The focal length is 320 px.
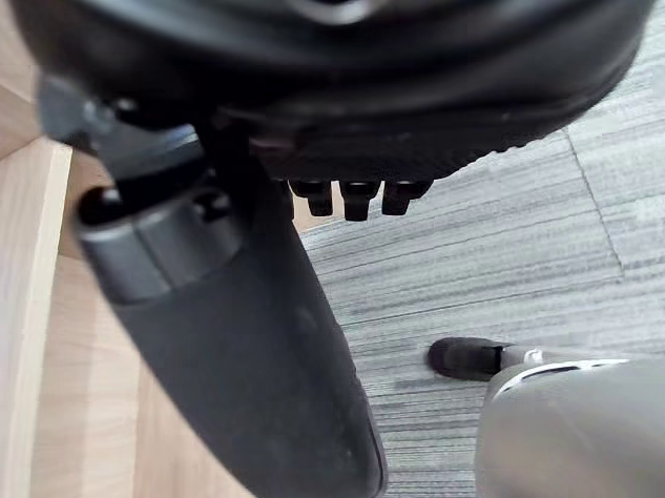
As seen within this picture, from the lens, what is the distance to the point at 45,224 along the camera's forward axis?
1.066ft

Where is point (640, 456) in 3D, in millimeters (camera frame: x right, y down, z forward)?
(74, 50, 71)

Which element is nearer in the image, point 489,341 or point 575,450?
point 575,450

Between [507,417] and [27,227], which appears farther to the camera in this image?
[27,227]

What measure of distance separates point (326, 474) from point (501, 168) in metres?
0.664

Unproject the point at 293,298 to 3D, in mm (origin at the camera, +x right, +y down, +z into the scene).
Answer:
(-8, 10, 65)

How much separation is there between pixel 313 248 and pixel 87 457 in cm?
58.4

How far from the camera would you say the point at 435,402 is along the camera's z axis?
21.63 inches

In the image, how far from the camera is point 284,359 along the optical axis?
6.4 centimetres

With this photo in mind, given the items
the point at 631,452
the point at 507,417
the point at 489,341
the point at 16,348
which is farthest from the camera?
the point at 489,341

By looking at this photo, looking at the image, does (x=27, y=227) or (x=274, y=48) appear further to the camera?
(x=27, y=227)

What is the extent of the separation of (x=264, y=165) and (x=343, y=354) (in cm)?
4.9

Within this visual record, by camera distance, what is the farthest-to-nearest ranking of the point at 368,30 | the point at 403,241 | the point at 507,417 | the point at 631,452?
the point at 403,241 > the point at 507,417 > the point at 631,452 > the point at 368,30

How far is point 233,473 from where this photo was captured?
0.231 feet

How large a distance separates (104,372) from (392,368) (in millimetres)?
575

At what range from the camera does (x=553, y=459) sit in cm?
9.2

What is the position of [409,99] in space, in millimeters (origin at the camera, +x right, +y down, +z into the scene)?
(12, -23, 50)

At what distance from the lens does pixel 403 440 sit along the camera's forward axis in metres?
0.553

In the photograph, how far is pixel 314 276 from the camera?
0.248 feet

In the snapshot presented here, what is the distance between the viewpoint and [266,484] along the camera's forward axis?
0.238ft

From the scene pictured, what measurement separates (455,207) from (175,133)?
64.0cm

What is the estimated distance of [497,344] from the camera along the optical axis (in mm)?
525
